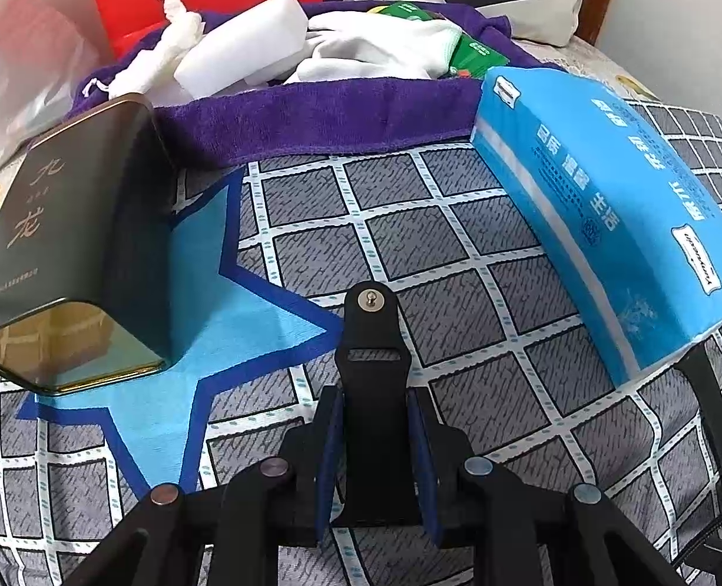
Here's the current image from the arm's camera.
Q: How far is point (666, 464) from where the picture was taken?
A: 10.2 centimetres
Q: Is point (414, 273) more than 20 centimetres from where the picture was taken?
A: no
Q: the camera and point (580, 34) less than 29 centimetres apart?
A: no
